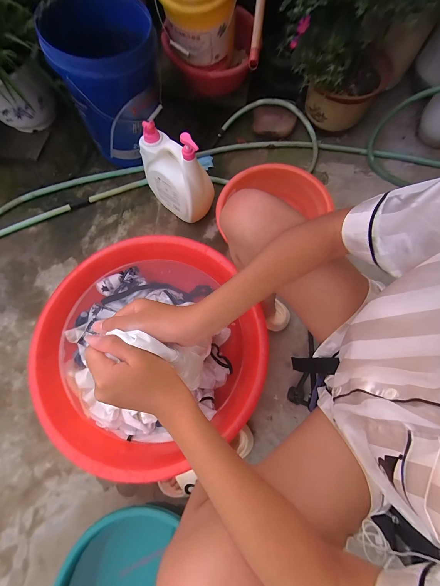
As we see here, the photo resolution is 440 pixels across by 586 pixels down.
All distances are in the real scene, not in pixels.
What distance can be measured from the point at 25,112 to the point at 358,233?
120.5cm

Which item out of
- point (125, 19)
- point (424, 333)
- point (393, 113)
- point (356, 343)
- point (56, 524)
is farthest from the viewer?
point (393, 113)

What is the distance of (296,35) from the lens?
71.3 centimetres

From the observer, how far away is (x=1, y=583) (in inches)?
23.43

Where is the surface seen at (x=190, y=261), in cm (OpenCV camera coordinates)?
(-8.6, -9.2, 68.5)

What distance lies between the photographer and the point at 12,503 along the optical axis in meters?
0.65

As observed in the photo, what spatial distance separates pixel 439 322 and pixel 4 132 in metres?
1.42

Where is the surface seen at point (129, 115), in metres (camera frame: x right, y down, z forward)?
(-0.284, -0.559, 0.748)

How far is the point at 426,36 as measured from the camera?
76.4 centimetres

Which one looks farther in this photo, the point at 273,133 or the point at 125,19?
the point at 273,133

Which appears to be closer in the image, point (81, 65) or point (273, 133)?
point (81, 65)

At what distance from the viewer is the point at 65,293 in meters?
0.62

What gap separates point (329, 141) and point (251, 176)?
0.38 metres

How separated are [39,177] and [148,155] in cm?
49.6

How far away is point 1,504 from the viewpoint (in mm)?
648

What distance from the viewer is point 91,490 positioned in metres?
0.64

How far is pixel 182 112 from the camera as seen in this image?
0.90m

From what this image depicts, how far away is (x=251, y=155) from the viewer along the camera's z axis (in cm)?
99.6

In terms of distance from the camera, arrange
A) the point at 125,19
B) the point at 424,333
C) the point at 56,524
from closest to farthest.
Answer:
the point at 424,333
the point at 56,524
the point at 125,19

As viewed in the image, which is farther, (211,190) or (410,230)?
(211,190)

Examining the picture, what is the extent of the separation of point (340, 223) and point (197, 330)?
0.22 meters

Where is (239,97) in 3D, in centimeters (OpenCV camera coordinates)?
(8.1, -81.7, 99.1)

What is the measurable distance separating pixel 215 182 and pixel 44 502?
1132 mm
